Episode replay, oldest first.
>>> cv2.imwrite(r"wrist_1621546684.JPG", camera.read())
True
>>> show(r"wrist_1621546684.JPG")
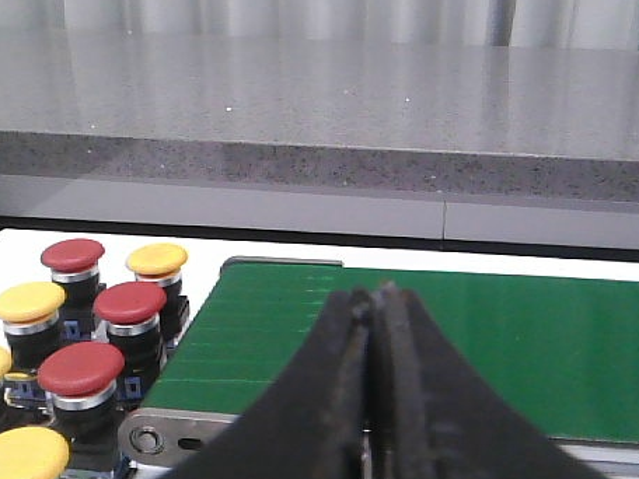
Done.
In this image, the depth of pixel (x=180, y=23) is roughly 115.6 centimeters.
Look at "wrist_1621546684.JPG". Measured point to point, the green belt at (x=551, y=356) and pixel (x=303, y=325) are 13.1 centimeters apart.
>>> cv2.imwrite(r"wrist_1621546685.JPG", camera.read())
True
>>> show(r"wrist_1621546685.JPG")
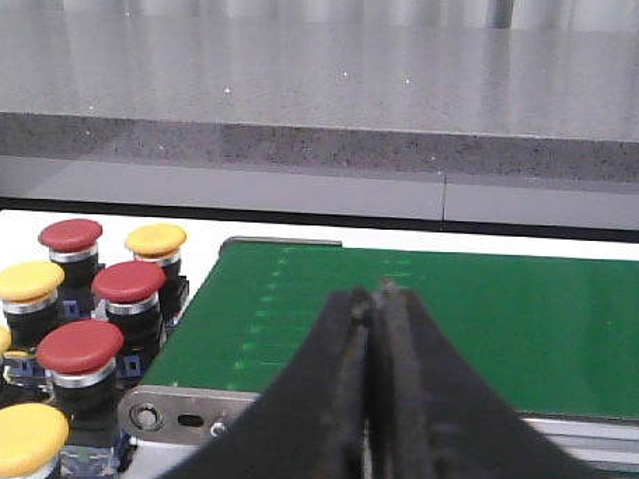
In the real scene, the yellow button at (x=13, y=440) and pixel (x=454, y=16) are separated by 102.0 centimeters, point to point.
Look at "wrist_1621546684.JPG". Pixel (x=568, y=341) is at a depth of 36.3 centimeters.
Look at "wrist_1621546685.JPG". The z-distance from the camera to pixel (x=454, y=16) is 113.0 centimeters.
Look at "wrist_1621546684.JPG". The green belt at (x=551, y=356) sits 35.1 centimeters from the camera.
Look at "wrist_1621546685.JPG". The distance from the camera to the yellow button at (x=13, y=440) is 28.6 centimeters.
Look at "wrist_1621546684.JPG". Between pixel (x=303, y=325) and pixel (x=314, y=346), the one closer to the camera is pixel (x=314, y=346).
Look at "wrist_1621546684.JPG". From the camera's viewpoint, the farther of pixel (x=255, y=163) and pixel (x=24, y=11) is pixel (x=24, y=11).
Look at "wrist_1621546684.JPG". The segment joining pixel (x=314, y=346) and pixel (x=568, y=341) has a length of 29.9 centimeters.
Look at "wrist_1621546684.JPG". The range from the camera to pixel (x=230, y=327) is 38.4 centimeters.
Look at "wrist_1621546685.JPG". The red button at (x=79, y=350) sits 33.7 centimeters from the camera.
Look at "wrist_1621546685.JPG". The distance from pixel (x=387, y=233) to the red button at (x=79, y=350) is 33.0 centimeters.
